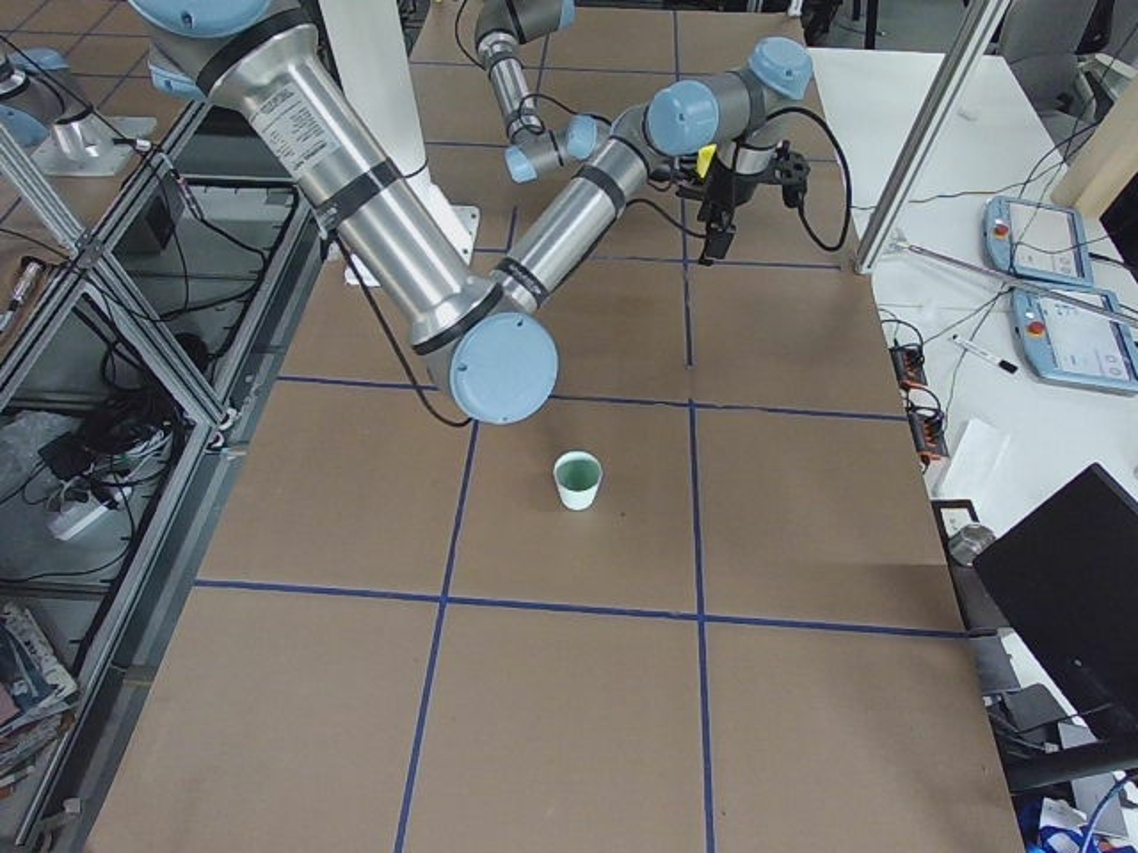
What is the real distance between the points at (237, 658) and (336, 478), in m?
0.317
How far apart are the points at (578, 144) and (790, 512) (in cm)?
77.9
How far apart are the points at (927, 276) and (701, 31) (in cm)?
110.9
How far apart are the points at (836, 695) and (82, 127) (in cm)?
210.3
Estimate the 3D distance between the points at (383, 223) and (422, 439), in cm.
62.0
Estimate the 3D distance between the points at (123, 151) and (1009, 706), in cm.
227.0
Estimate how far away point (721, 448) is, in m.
1.185
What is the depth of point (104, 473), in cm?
195.9
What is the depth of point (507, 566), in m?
1.055
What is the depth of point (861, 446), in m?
1.187
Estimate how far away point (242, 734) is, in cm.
91.3
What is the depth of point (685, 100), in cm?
73.7
